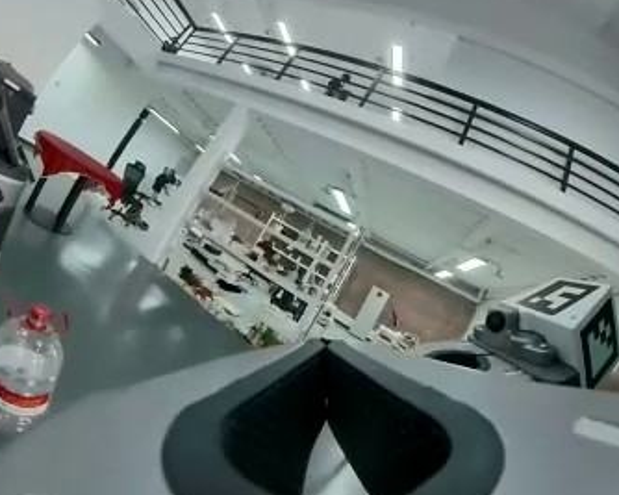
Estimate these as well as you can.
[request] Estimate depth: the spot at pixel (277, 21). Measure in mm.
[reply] The depth is 5666 mm.
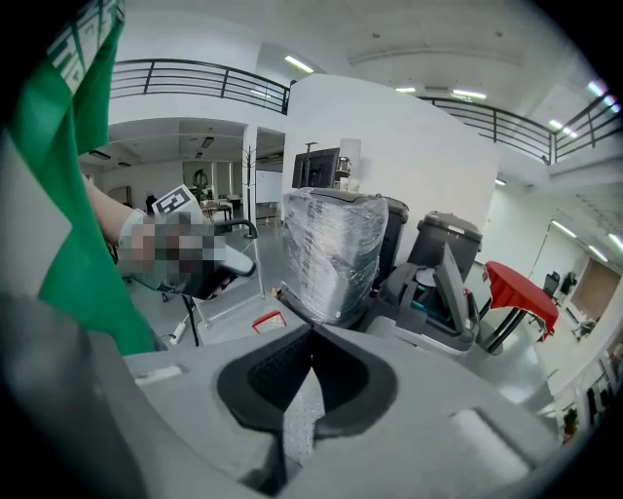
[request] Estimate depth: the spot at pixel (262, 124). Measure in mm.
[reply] The depth is 2532 mm.
